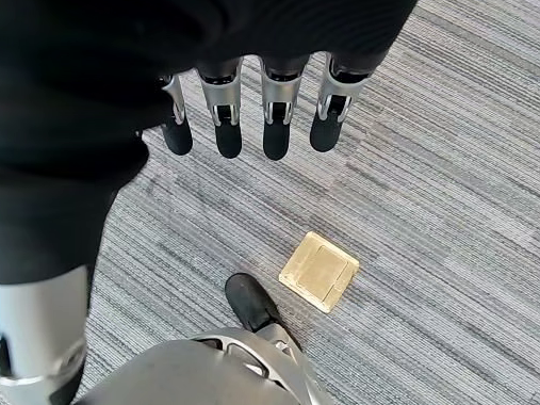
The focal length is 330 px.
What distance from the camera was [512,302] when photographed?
56.8cm

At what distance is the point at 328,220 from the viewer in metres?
0.593

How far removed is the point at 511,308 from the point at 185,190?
22.88 inches

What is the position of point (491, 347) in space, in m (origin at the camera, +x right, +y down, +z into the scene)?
(0.357, 0.236, 0.552)

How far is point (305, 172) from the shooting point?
24.06 inches

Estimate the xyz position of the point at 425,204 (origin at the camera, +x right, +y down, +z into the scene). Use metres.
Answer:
(0.266, 0.004, 0.600)

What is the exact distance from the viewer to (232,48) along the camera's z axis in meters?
0.081

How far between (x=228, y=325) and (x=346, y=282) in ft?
0.696

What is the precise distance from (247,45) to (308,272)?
1.696 ft

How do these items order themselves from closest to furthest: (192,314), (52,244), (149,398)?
(52,244) < (149,398) < (192,314)

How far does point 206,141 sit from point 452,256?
1.553 ft

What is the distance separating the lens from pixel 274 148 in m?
0.211

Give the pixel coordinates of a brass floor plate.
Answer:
[318,270]

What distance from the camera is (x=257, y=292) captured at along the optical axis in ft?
1.801

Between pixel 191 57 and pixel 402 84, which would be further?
pixel 402 84

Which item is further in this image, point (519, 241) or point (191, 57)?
point (519, 241)

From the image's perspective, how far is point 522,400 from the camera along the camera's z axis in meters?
0.531

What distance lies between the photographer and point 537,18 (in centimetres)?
67.7
